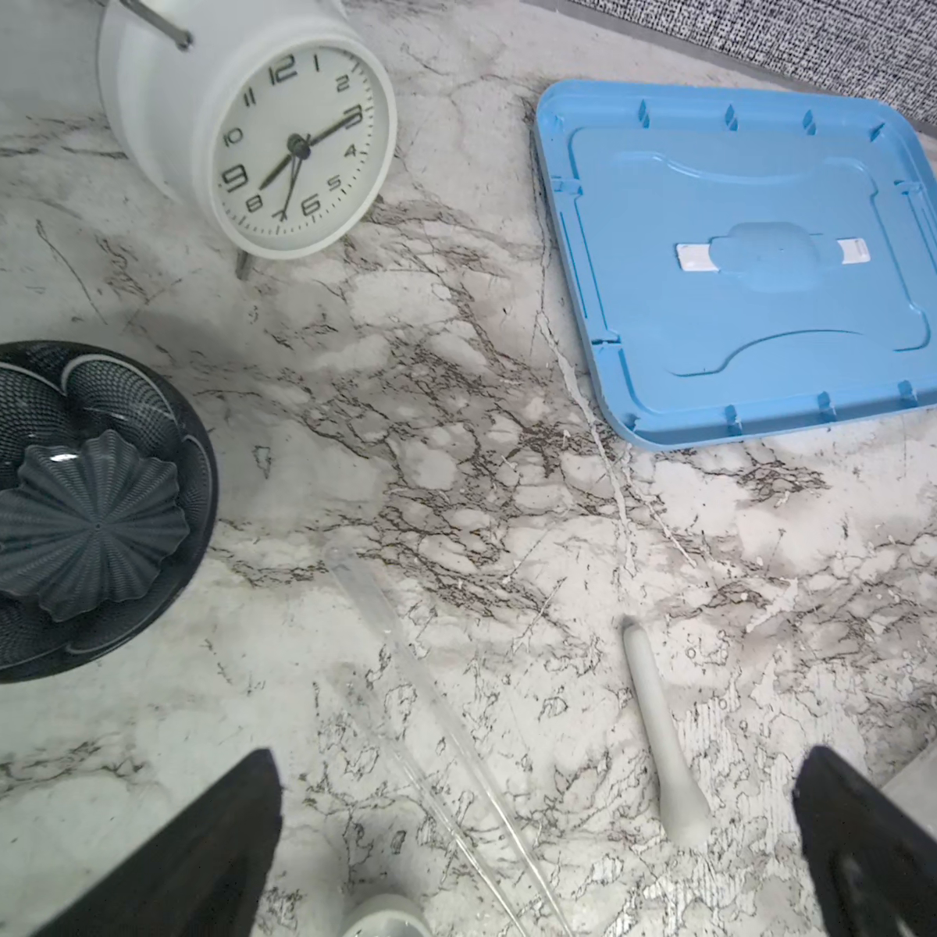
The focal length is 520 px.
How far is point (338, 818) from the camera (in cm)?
23.3
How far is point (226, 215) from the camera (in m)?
0.223
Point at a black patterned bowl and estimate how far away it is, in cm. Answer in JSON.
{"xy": [16, 509], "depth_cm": 21.3}
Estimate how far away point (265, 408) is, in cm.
26.6
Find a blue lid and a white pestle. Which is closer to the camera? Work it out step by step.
Blue lid: pixel (781, 304), depth ≈ 36.4 cm
White pestle: pixel (682, 802), depth ≈ 25.4 cm
Compare the depths: 25.4 < 36.4
Answer: white pestle
